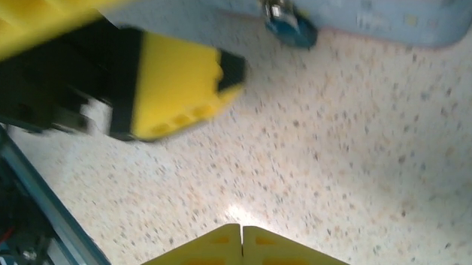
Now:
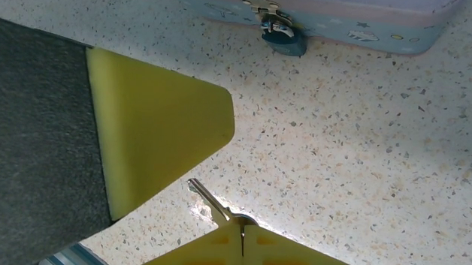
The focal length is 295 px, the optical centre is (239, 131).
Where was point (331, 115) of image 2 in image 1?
[337, 115]
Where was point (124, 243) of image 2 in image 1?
[122, 236]
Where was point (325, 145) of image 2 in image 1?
[329, 149]
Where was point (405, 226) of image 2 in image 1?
[415, 253]
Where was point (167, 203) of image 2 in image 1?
[164, 198]
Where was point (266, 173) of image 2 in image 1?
[263, 175]
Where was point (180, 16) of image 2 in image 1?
[195, 9]
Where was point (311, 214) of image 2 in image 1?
[307, 226]
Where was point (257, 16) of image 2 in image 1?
[258, 1]
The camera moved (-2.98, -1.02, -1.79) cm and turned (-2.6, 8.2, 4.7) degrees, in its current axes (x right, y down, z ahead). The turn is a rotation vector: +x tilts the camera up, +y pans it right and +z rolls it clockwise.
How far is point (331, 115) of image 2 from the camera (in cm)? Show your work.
In image 1: (337, 115)
Lens distortion: small
Without the rotation = (337, 115) rotated by (2.6, -8.2, -4.7) degrees = (290, 96)
Parallax in x = 290 - 331 = -41 px
Pixels from centre = 290 - 239 = 51 px
Depth = (focal length * move right - pixels from centre * move ahead) / parallax = (295 * (-2.98) - 51 * (-1.79)) / (-41) = (-879.1 - (-91.29)) / (-41) = -787.81 / (-41) = 19.2 cm
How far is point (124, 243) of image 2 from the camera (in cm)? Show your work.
In image 1: (122, 236)
Lens distortion: small
Without the rotation = (122, 236) rotated by (2.6, -8.2, -4.7) degrees = (82, 239)
Parallax in x = 82 - 124 = -42 px
Pixels from centre = 82 - 239 = -157 px
Depth = (focal length * move right - pixels from centre * move ahead) / parallax = (295 * (-2.98) - (-157) * (-1.79)) / (-42) = (-879.1 - 281.03) / (-42) = -1160.13 / (-42) = 27.6 cm
